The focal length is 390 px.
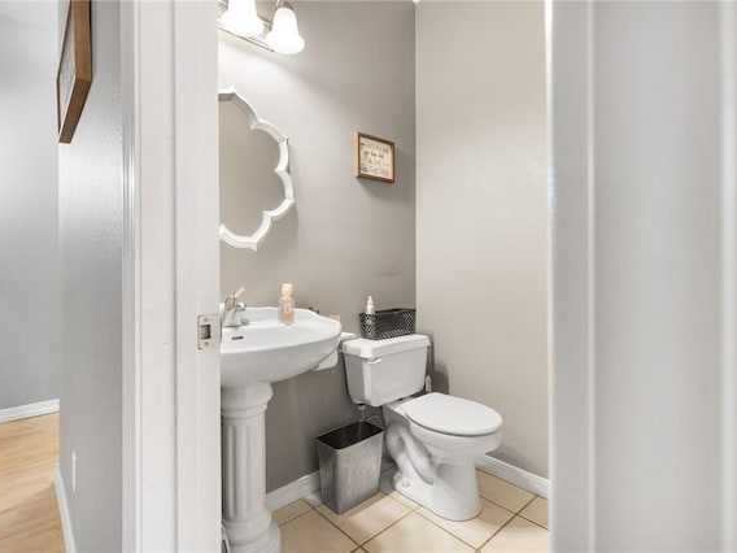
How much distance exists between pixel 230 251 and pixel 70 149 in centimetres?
62

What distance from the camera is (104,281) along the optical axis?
0.80m

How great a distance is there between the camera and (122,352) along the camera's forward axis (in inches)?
25.8

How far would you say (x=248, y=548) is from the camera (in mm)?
1266

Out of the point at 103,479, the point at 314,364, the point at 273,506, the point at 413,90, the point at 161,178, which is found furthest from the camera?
the point at 413,90

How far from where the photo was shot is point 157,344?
614mm

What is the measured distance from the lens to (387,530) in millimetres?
1527

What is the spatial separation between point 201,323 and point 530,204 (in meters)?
1.59

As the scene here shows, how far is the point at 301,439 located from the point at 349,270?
0.81 metres

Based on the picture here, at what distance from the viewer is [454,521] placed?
1573 millimetres

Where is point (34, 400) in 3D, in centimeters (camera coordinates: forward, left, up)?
(261, 229, -85)

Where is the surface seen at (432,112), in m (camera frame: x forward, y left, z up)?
(2.19, -0.36, 0.92)

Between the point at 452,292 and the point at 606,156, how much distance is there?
192cm

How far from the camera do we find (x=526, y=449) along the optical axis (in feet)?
6.00

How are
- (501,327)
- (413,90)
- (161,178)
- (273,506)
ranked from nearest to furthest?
(161,178) < (273,506) < (501,327) < (413,90)

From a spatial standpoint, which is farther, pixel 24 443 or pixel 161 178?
pixel 24 443

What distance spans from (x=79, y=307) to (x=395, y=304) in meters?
1.43

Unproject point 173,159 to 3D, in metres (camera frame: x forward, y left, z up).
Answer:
(0.63, 0.32, 0.19)

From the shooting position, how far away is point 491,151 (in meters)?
1.94

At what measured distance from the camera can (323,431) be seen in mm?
1800

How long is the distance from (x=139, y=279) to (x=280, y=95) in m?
1.35

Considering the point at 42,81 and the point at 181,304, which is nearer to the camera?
the point at 181,304

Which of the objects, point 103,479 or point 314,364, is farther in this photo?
point 314,364
